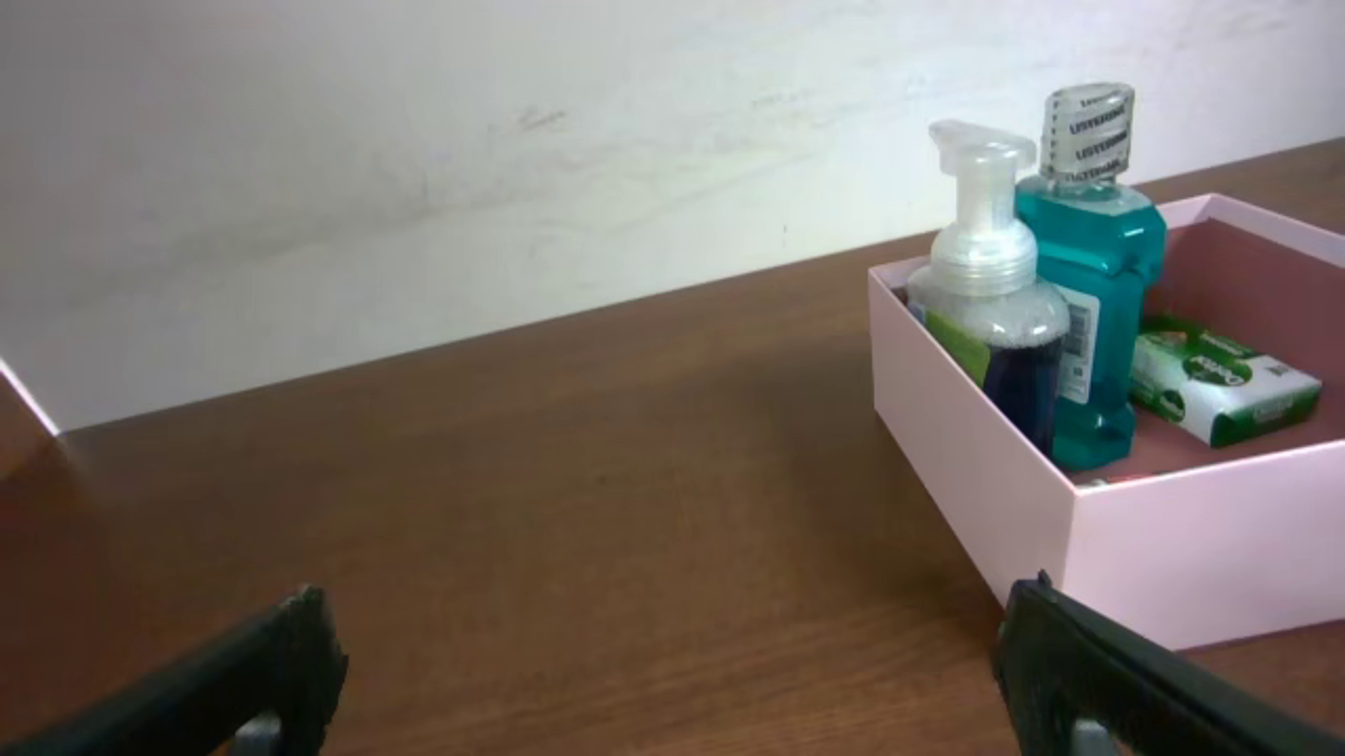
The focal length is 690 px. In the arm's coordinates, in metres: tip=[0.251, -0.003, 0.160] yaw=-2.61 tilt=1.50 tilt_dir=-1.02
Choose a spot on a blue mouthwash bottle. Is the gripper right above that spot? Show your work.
Blue mouthwash bottle: at (1095, 221)
Going straight down, the gripper lands: below the picture
Error right in the picture ≈ 0.167 m
Error up in the picture ≈ 0.209 m
Picture right, in the arm's axes = (cos(yaw), sin(yaw)) = (cos(-2.61), sin(-2.61)) = (-0.862, -0.507)
Picture up, in the arm's axes = (-sin(yaw), cos(yaw)) = (0.507, -0.862)
Move = error right × picture right + error up × picture up = 0.167 × (-0.862, -0.507) + 0.209 × (0.507, -0.862) = (-0.038, -0.265) m
New position = tip + move = (0.251, -0.003) + (-0.038, -0.265) = (0.213, -0.268) m
Distance to move = √((-0.038)² + (-0.265)²) = 0.268 m
Lined up (within 0.02 m)? 0.268 ≥ 0.02, so no
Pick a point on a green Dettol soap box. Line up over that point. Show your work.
Green Dettol soap box: at (1215, 387)
Going straight down, the gripper lands: below the picture
Error right in the picture ≈ 0.238 m
Error up in the picture ≈ 0.217 m
Picture right, in the arm's axes = (cos(yaw), sin(yaw)) = (cos(-2.61), sin(-2.61)) = (-0.862, -0.507)
Picture up, in the arm's axes = (-sin(yaw), cos(yaw)) = (0.507, -0.862)
Move = error right × picture right + error up × picture up = 0.238 × (-0.862, -0.507) + 0.217 × (0.507, -0.862) = (-0.095, -0.308) m
New position = tip + move = (0.251, -0.003) + (-0.095, -0.308) = (0.156, -0.311) m
Distance to move = √((-0.095)² + (-0.308)²) = 0.322 m
Already lined up (within 0.02 m)? 0.322 ≥ 0.02, so no
